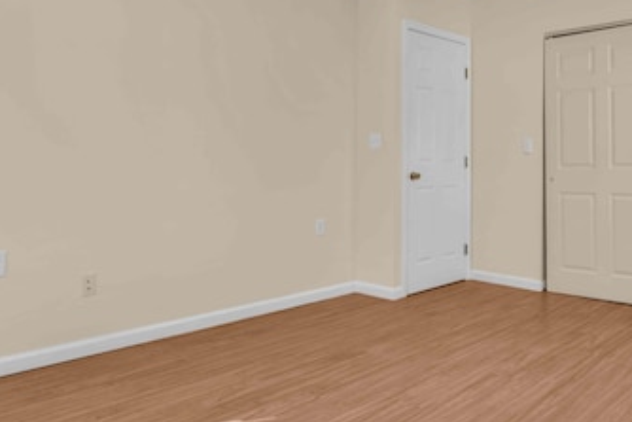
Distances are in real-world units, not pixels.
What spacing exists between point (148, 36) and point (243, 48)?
0.63 m

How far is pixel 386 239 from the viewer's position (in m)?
4.29

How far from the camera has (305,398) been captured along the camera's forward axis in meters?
2.57

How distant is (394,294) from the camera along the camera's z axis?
14.0 feet

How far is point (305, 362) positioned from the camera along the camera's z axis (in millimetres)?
3023

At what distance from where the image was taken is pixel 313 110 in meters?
4.18

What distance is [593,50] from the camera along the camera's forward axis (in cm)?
393

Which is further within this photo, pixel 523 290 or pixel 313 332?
pixel 523 290

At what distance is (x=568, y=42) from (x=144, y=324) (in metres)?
3.65

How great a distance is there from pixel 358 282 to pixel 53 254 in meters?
2.22

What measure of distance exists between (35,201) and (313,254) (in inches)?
74.1

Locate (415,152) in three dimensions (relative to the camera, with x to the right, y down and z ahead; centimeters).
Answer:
(81, -48, 433)

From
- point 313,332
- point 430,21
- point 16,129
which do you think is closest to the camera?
point 16,129

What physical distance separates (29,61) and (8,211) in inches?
29.7

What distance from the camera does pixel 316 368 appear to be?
293 cm

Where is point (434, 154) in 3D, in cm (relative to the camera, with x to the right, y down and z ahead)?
(100, -48, 448)

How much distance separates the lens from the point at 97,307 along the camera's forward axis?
131 inches

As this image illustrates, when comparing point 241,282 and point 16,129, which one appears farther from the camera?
point 241,282

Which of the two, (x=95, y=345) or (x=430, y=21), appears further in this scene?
(x=430, y=21)

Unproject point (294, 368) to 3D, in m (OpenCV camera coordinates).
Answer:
(-0.09, 0.80, 2.95)

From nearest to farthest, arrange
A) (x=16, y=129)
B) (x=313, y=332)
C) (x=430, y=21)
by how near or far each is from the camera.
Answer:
1. (x=16, y=129)
2. (x=313, y=332)
3. (x=430, y=21)

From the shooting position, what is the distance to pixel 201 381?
2.85 m

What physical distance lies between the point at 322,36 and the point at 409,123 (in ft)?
3.12
